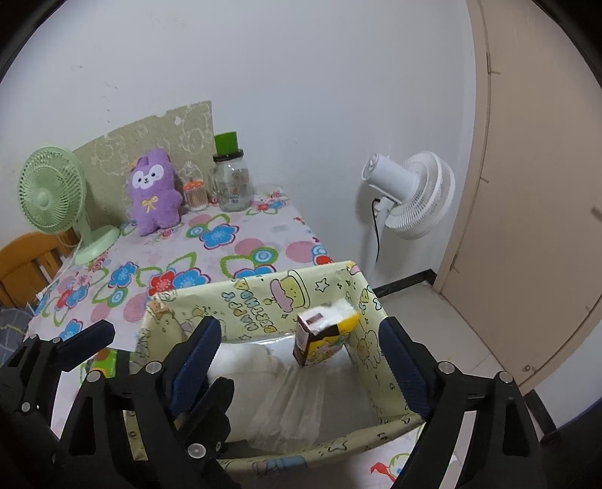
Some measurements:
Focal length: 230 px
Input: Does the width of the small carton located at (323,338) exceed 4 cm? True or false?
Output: True
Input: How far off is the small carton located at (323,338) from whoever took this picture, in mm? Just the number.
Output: 183
